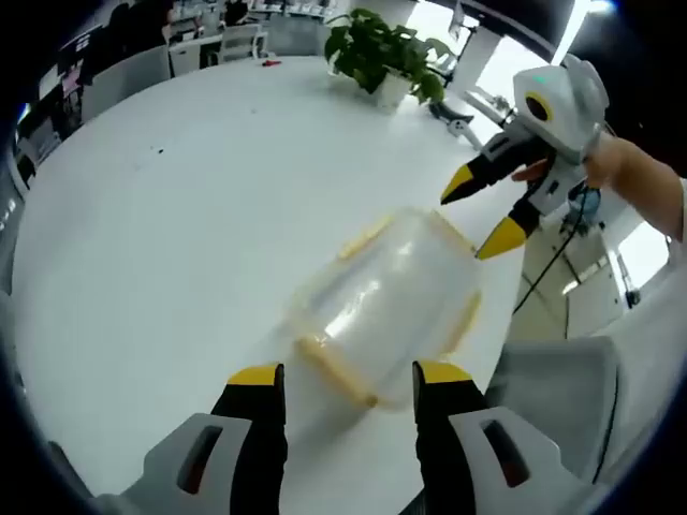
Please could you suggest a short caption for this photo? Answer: Clear container between grippers at a white table
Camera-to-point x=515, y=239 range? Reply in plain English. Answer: The scene depth at point x=515, y=239 is 6 inches.
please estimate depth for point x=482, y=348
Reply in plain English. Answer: From the lens, point x=482, y=348 is about 10 inches away.
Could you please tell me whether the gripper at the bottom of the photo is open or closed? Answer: It is open.
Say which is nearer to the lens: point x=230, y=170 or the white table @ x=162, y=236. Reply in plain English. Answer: In this photo, of point x=230, y=170 and the white table @ x=162, y=236, the one closer to the camera is the white table @ x=162, y=236.
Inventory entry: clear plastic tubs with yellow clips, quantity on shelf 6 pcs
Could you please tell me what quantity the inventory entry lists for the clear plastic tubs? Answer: 6 pcs
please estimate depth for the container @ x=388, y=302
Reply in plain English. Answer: From the lens, the container @ x=388, y=302 is about 9 inches away.
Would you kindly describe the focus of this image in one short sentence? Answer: The image is rather soft, with noticeable blur around the clear container on the table.
